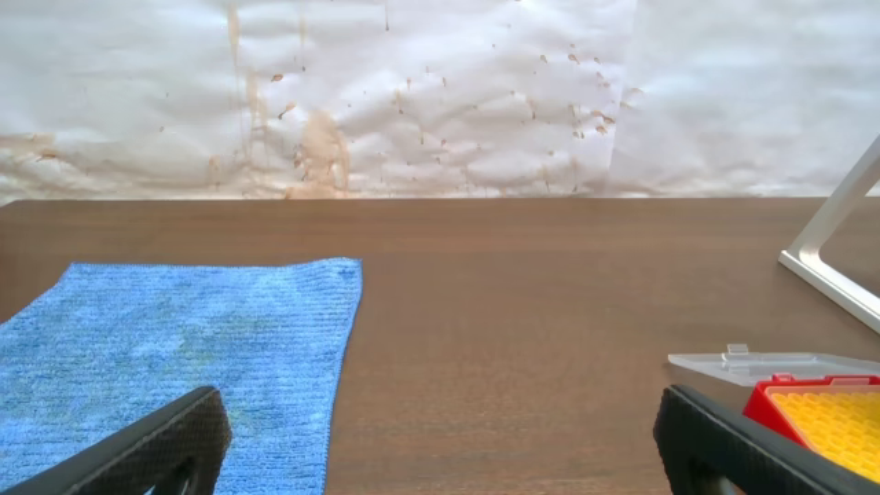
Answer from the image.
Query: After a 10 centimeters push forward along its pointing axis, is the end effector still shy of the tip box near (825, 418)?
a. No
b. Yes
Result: b
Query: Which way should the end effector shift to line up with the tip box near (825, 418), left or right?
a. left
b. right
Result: b
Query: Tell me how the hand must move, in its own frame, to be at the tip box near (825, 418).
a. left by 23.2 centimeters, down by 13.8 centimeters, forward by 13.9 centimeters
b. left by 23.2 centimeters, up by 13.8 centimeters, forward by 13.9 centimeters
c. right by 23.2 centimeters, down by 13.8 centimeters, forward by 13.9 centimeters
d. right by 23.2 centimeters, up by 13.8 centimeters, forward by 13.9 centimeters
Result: c
